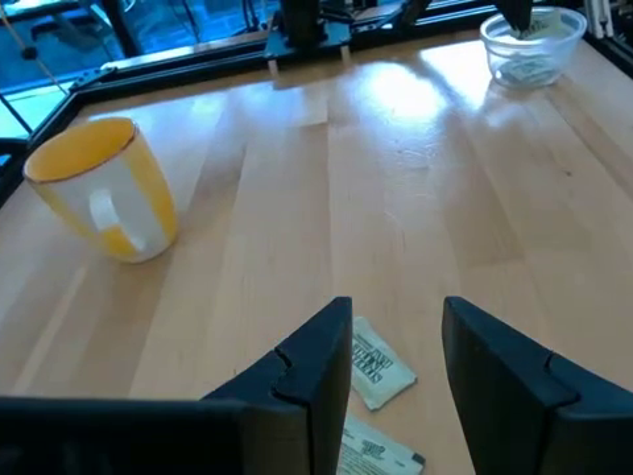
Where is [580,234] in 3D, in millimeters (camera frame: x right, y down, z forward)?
(198, -2, 305)

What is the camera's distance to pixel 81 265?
40.2 centimetres

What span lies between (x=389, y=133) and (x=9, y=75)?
253.7 centimetres

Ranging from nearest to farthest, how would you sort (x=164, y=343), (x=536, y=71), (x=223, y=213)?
(x=164, y=343), (x=223, y=213), (x=536, y=71)

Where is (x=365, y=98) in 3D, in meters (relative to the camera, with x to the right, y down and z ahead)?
(0.061, -0.170, 0.521)

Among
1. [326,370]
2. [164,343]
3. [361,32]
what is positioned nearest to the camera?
[326,370]

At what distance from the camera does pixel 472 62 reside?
21.06 inches

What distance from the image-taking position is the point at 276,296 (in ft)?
1.067

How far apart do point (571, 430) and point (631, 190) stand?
1.168ft

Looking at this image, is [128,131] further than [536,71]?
No

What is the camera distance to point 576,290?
0.271 metres

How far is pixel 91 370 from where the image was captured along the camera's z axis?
1.026 feet

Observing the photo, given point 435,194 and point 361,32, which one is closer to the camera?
point 435,194

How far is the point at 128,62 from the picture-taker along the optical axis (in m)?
0.743

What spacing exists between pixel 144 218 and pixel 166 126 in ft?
0.889

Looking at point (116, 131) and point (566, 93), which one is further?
point (566, 93)

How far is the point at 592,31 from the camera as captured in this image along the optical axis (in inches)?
20.06

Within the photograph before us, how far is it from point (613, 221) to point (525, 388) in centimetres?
31.4

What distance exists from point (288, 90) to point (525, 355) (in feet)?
1.838

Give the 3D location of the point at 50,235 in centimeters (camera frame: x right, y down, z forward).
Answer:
(-26.8, -0.2, 44.8)

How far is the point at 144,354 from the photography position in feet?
1.027

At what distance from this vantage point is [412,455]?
0.224 metres

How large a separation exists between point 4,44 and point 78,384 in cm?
240.0
